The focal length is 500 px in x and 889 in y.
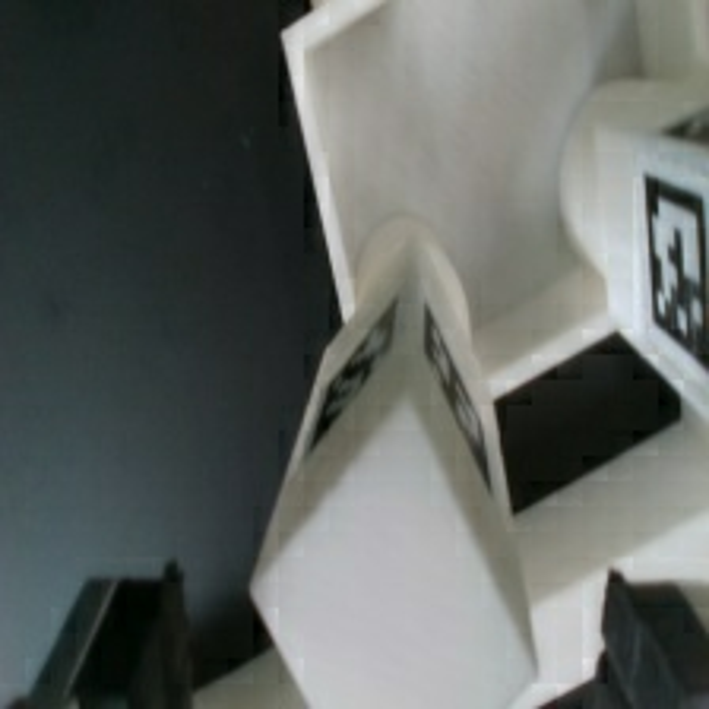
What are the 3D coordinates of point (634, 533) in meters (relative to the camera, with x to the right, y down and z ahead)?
(0.086, 0.032, 0.157)

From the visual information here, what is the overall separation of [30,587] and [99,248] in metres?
0.079

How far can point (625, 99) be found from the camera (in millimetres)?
136

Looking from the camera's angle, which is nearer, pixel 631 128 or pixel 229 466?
pixel 631 128

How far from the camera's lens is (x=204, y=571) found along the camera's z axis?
7.17 inches

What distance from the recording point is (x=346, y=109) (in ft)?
0.507

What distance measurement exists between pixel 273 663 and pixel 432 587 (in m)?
0.128

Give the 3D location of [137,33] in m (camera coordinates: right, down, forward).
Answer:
(-0.067, -0.053, 0.151)

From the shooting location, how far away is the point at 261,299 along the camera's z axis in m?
0.165

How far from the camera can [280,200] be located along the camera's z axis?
160 mm

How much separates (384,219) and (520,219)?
0.144 ft

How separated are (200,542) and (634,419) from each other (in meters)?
0.155

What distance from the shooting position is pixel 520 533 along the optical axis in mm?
176

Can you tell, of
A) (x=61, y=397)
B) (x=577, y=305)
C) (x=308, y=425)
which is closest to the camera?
(x=308, y=425)

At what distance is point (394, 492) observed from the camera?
70 mm

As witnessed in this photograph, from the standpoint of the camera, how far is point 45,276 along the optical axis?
0.163 metres

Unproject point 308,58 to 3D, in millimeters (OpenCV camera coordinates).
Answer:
(-15, -49, 151)

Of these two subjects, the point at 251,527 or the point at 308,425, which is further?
the point at 251,527

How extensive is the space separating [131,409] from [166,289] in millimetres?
28

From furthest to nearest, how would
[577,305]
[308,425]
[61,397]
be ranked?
[61,397], [577,305], [308,425]

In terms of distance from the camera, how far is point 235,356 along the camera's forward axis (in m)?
0.169

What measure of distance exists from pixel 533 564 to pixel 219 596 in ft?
0.364

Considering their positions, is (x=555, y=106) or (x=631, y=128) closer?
(x=631, y=128)
